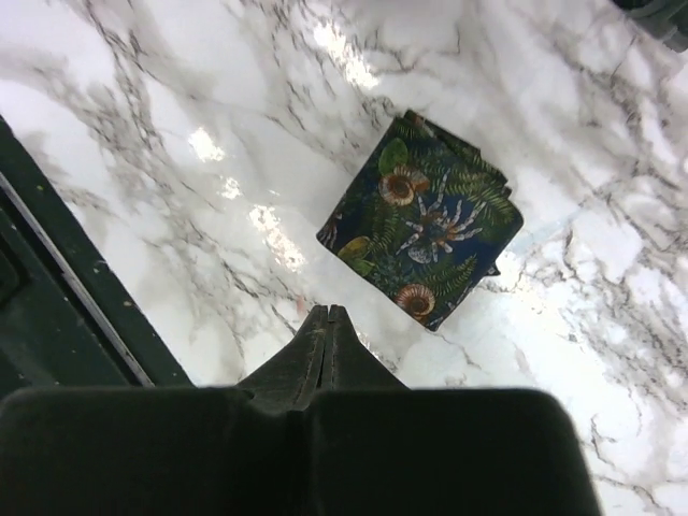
What's the range from the camera to point [209, 166]?
a) 16 centimetres
b) 26 centimetres
c) 41 centimetres
d) 64 centimetres
-> b
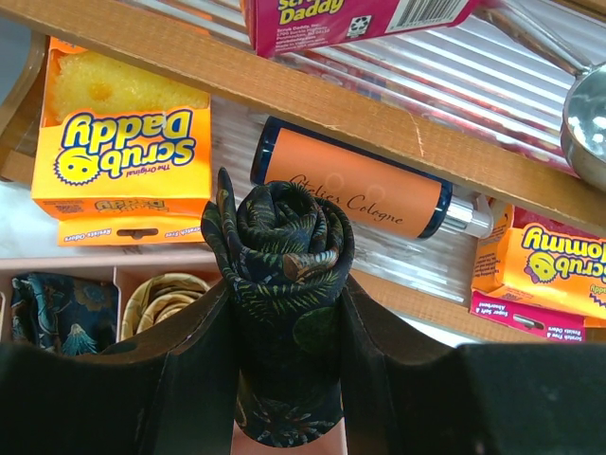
What's the range from the camera to point [321, 205]?
a) 37 centimetres
b) 22 centimetres
c) 13 centimetres
d) 8 centimetres
-> c
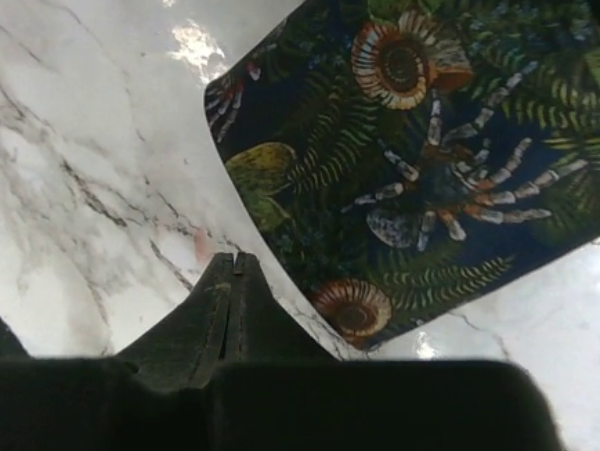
What's the range from the camera to point [473, 262]?
a) 4 centimetres
b) 7 centimetres
c) 19 centimetres
d) 11 centimetres
-> d
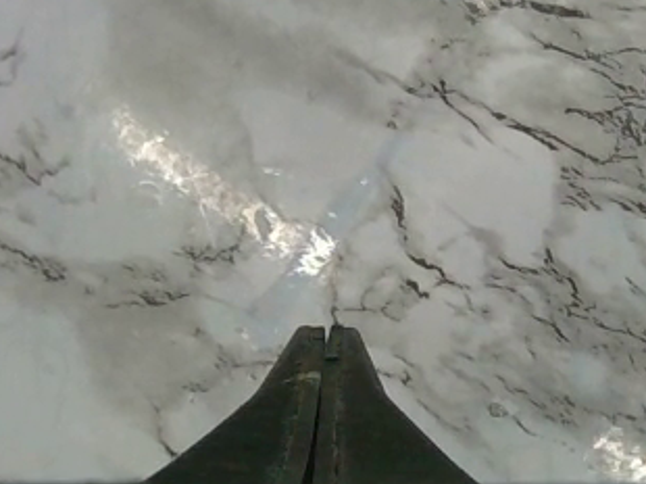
What's the range from the camera to point [532, 403]?
a) 10 centimetres
b) 20 centimetres
-> b
